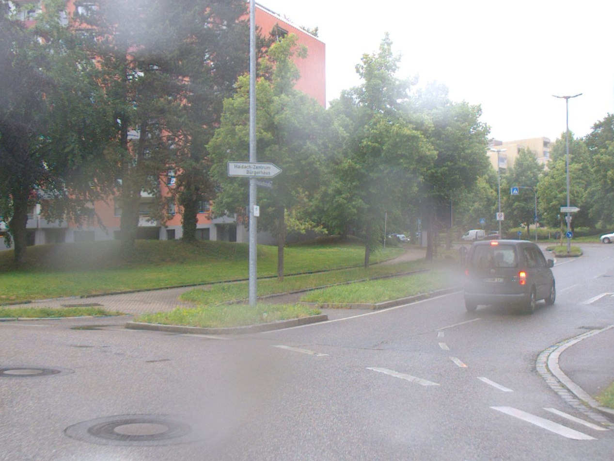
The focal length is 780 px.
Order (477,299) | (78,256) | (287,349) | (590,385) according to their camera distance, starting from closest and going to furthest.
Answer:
(590,385) → (287,349) → (477,299) → (78,256)

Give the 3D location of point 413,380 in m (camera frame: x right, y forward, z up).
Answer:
(1.32, 9.70, -1.77)

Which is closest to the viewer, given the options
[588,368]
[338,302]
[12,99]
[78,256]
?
[588,368]

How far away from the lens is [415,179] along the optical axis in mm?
40827

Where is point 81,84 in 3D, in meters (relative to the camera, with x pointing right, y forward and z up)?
(-11.95, 41.38, 7.38)

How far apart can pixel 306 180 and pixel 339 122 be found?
5590 millimetres

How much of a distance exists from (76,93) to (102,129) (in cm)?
324

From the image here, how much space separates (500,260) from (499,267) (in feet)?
6.99

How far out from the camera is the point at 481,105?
50998 millimetres

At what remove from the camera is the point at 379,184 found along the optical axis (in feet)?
127

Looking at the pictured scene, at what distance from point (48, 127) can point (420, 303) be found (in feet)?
81.9

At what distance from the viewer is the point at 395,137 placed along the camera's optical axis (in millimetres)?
37764

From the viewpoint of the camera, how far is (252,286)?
30717 millimetres

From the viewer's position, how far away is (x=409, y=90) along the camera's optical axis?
40787mm

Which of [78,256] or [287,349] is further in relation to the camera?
[78,256]

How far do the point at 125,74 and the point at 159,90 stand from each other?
6.59 feet

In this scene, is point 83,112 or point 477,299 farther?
point 83,112

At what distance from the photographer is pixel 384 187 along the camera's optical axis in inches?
1640

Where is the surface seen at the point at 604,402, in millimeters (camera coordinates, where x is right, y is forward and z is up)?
(3130, 8262, -1726)

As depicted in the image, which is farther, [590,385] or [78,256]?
[78,256]

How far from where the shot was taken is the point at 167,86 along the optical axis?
40.7 metres

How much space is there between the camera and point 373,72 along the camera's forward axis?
39.6 meters

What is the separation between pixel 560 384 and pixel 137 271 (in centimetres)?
3125
